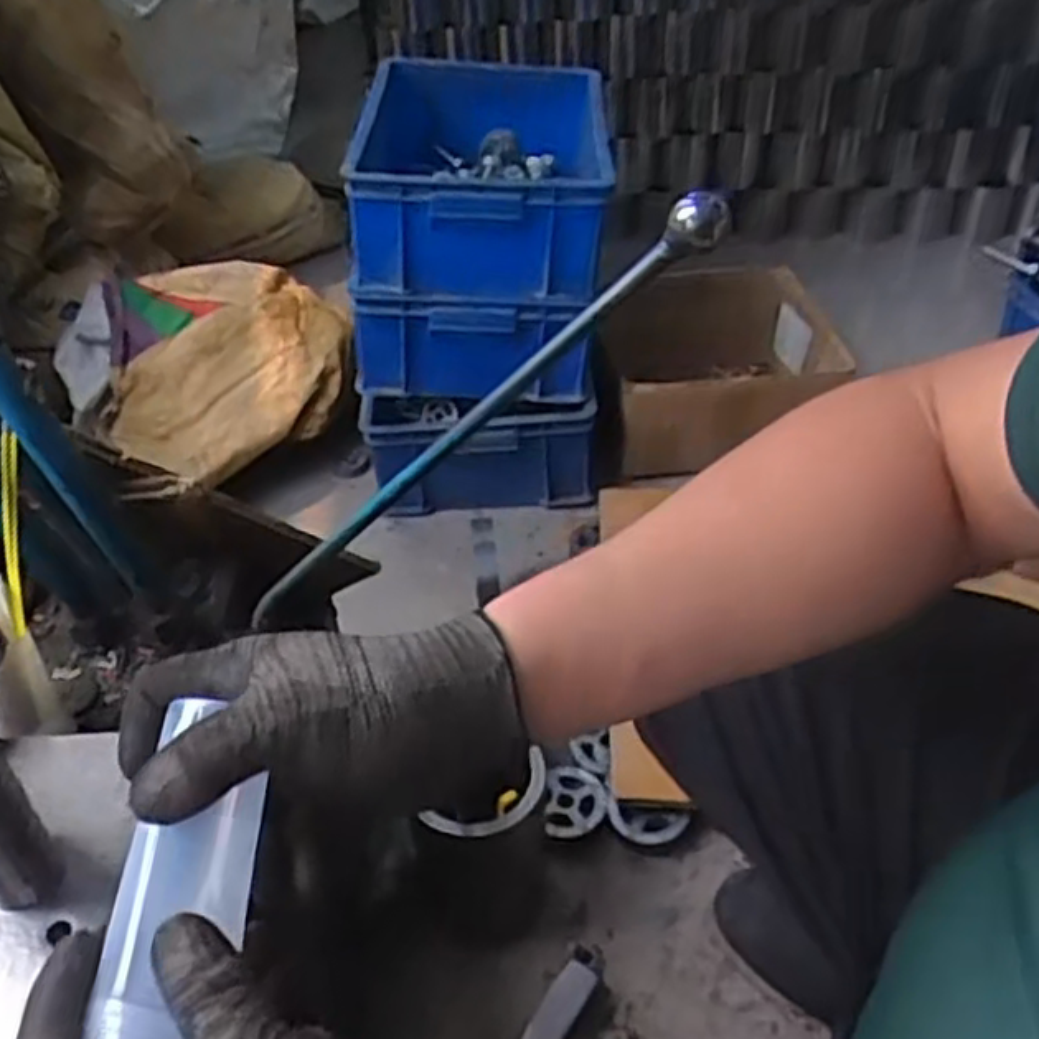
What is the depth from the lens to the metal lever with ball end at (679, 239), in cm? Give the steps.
Edge pixels: (261, 631), (723, 192)
Real size across the line of sight ≈ 36.6 cm
Size in pixels = √((723 - 261)² + (631 - 192)²) = 637 px
Focal length ≈ 1050 px
Distance = focal length × real size / size in pixels = 1050 × 36.6 / 637 = 60.3 cm
